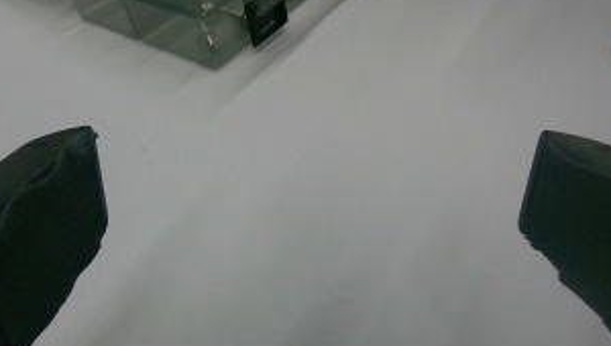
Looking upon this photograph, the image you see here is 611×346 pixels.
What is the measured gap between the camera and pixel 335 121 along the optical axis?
19.5cm

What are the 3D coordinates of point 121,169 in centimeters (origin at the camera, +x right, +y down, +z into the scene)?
(-8.0, -0.1, 18.7)

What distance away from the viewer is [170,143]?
19.5 cm

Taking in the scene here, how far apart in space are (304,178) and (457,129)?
2.63 inches

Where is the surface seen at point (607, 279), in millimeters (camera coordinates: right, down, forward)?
(45, 16, 68)

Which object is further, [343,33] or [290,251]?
[343,33]

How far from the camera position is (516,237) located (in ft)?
0.494

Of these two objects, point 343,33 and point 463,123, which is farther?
point 343,33

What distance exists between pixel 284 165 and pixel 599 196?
4.95 inches

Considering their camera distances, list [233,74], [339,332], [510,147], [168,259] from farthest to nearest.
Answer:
[233,74], [510,147], [168,259], [339,332]

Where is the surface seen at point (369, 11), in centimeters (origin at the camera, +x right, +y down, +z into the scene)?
(3.6, -9.3, 25.3)

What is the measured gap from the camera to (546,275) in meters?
0.141

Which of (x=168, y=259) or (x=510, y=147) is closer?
(x=168, y=259)

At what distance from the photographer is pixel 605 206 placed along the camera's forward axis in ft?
0.213

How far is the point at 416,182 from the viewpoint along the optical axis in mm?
169

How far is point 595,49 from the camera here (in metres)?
0.211

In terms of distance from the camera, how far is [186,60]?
238mm

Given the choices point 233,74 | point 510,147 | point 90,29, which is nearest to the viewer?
point 510,147

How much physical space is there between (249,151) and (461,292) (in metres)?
0.098

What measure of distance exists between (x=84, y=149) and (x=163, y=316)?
78mm

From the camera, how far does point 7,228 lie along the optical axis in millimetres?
63

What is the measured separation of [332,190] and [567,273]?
101 millimetres

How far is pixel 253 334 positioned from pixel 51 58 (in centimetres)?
21.6
